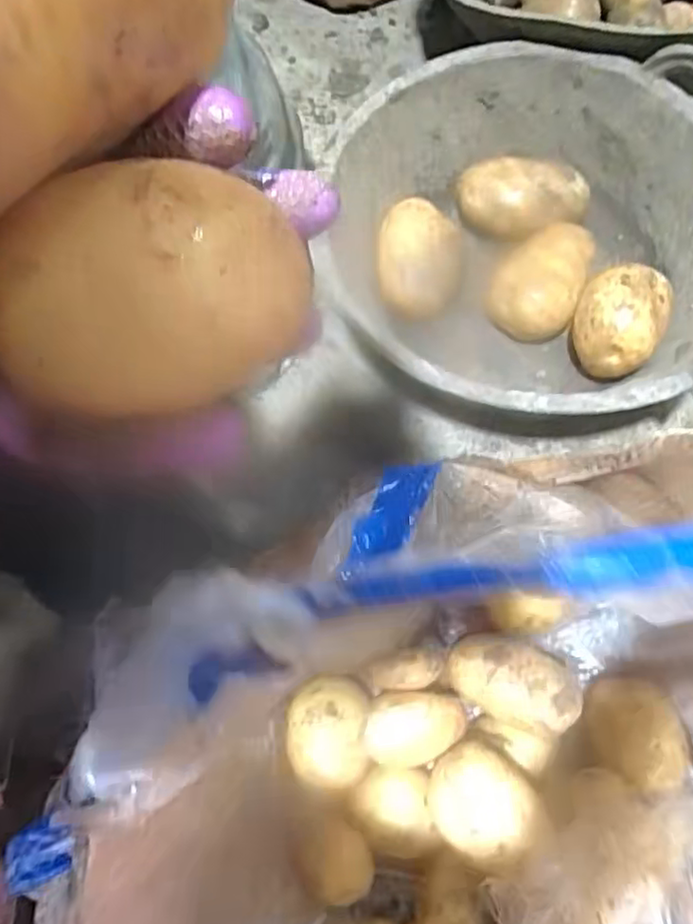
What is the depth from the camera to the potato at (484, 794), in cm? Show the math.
Edges: (480, 741), (481, 864)
Real size parallel to the image plane ≈ 9.0 cm
Apparent size = √((481 - 480)² + (864 - 741)²) = 123 px
Focal length ≈ 640 px
Depth = focal length · real size / apparent size = 640 · 9.0 / 123 = 46.8 cm
